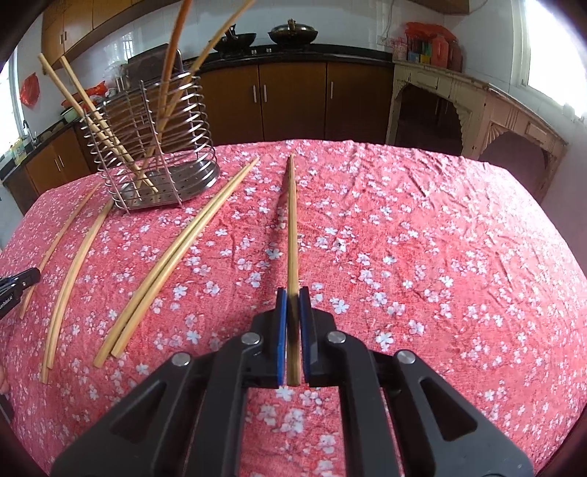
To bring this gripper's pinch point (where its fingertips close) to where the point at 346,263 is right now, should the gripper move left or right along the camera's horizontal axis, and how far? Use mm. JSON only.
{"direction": "right", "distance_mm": 39}

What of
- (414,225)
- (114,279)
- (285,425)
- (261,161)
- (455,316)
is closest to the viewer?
(285,425)

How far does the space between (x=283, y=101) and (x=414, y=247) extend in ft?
4.096

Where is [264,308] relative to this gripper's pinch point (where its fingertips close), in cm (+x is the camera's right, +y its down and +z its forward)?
(-2.0, 0.9, 1.2)

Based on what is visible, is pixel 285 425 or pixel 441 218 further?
pixel 441 218

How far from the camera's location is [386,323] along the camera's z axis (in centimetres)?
13.1

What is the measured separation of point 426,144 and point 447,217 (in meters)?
0.912

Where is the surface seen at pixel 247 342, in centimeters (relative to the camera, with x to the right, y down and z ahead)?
(-1.6, 3.8, 7.6)

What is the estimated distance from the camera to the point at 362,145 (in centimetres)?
32.2

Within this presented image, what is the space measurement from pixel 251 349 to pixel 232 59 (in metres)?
1.428

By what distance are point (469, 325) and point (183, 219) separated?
10.56 inches

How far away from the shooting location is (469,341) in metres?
0.112

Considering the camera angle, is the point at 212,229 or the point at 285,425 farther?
the point at 212,229

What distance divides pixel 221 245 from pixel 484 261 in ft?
0.809

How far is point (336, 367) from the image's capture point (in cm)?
6.9

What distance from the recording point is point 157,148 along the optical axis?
0.557 feet

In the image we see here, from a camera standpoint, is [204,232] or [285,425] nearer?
[285,425]

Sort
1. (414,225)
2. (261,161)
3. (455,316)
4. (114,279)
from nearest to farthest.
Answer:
(455,316) < (114,279) < (414,225) < (261,161)

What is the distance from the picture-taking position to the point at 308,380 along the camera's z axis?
0.221 feet

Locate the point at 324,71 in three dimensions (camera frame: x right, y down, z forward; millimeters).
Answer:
(179, -930, 990)

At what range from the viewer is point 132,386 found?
9.5 cm

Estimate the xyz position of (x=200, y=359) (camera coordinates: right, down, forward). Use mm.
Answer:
(-34, 44, 70)

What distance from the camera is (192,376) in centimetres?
6.1

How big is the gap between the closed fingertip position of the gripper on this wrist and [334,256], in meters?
0.056

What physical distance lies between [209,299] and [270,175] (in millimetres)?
163

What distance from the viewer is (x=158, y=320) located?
132mm

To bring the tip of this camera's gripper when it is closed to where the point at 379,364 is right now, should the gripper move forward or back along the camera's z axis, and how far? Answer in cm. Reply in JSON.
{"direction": "back", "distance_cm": 6.0}
